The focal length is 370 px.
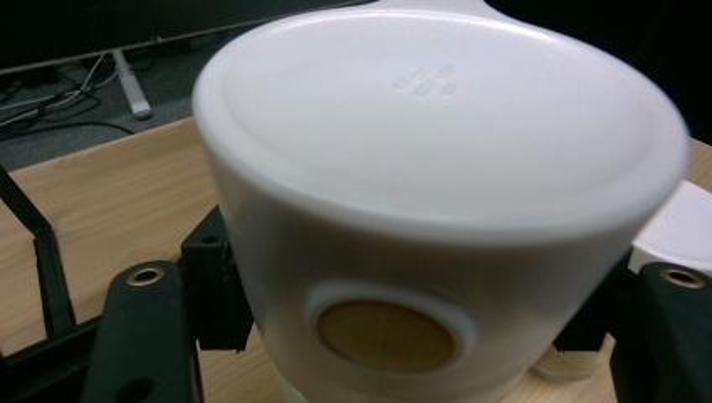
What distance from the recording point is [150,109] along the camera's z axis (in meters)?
1.398

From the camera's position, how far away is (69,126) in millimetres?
1355

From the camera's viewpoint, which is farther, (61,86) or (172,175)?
(61,86)

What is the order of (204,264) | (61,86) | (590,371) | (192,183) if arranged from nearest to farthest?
(204,264) < (590,371) < (192,183) < (61,86)

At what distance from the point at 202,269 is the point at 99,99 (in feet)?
5.900

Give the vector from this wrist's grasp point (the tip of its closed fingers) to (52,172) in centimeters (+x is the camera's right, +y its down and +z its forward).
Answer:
(-28.7, -2.9, 21.9)

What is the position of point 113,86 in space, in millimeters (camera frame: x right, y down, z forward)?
(-1056, -502, 1571)

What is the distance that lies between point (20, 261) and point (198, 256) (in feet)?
0.940

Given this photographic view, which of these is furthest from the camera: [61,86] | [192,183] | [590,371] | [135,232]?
[61,86]

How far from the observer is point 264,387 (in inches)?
7.75

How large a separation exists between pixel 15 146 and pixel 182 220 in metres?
1.439

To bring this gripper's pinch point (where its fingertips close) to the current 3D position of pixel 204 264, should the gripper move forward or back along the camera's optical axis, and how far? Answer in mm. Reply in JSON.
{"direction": "back", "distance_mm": 34}

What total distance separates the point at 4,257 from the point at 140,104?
4.406 ft

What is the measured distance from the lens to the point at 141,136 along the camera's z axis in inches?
14.69

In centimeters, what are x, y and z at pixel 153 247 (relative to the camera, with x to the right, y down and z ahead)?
(-15.4, 3.5, 27.6)

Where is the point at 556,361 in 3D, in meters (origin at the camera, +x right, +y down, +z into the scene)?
(0.115, 0.092, 0.209)

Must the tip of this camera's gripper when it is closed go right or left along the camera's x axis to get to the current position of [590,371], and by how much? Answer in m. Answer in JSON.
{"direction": "right", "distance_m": 0.127}

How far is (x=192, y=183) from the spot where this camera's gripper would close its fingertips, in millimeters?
268

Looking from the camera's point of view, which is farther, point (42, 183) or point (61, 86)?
point (61, 86)

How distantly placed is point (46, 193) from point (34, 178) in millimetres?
28

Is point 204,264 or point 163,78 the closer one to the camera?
point 204,264

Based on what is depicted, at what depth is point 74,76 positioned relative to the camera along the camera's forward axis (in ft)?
5.340

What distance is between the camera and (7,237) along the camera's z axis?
27.9cm

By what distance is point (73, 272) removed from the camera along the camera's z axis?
25.8 cm

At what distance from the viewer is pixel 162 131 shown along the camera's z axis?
1.251 feet

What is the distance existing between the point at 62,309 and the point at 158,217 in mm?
89

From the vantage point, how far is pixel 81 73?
1.647 m
